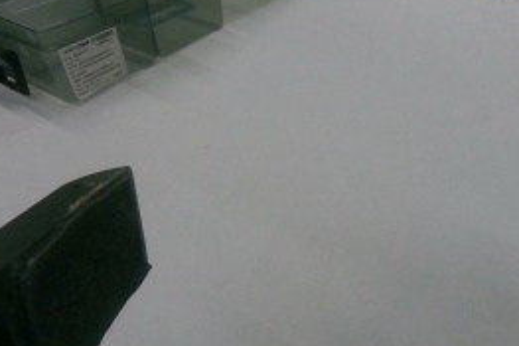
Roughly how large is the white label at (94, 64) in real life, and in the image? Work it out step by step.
True size ≈ 3.3 cm
Edges: (67, 75), (122, 53)
Size in the image = √((122 - 67)² + (75 - 53)²) = 59 px
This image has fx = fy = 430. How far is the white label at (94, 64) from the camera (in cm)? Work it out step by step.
Depth = focal length × true size / size in the image = 430 × 3.3 / 59 = 24.1 cm
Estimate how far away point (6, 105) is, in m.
0.233
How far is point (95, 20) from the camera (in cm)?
22.3
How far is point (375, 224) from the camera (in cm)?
18.1
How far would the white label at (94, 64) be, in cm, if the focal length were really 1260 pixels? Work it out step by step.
Depth = focal length × true size / size in the image = 1260 × 3.3 / 59 = 70.5 cm
